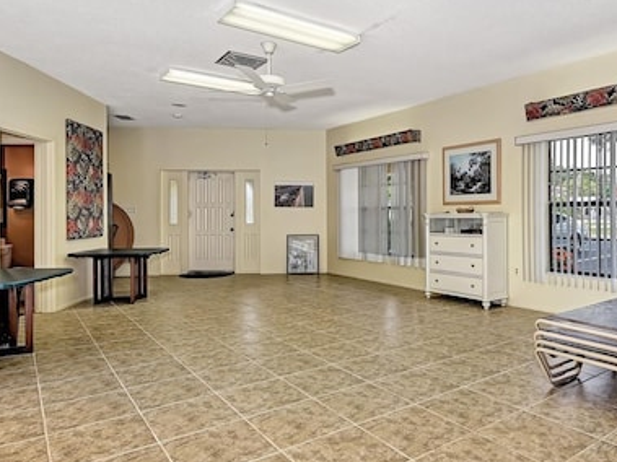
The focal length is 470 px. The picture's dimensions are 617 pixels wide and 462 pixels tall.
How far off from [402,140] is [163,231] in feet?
16.1

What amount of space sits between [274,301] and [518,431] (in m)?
4.27

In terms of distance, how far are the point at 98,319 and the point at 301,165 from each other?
15.7 ft

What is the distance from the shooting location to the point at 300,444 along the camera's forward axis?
2.49 metres

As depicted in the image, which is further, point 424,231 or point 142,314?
point 424,231

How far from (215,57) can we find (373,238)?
13.6ft

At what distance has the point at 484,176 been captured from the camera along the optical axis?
5.86m

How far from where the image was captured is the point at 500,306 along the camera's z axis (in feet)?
18.2

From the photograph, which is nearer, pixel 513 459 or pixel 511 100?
pixel 513 459

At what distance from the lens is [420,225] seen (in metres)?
6.96

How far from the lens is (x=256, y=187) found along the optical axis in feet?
30.8

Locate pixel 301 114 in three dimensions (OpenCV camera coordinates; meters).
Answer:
(-0.08, -1.91, 7.73)

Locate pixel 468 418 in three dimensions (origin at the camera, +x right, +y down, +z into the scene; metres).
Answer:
(0.91, 1.06, 2.65)

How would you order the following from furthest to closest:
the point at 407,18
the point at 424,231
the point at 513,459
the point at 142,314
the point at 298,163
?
the point at 298,163 → the point at 424,231 → the point at 142,314 → the point at 407,18 → the point at 513,459

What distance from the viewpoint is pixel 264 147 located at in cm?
918

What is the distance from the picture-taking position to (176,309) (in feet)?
19.8

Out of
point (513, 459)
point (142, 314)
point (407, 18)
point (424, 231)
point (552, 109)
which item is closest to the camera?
point (513, 459)

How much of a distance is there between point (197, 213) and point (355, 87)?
4.74m

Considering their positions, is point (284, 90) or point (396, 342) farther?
point (284, 90)

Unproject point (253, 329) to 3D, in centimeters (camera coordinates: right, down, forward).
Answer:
(-53, 98, 494)

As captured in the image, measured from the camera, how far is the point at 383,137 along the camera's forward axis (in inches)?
293

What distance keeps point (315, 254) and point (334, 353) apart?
5.30 meters

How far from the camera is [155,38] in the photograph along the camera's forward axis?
4425mm
